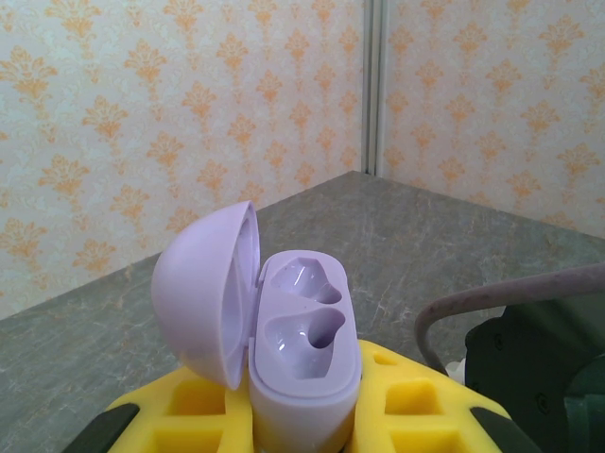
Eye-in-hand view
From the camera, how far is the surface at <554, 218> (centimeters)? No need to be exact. 67
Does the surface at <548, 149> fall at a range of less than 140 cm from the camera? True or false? True
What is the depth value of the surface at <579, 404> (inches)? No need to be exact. 4
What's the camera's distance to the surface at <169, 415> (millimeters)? 63
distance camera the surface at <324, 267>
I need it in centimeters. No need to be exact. 9
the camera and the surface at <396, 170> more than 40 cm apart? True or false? True
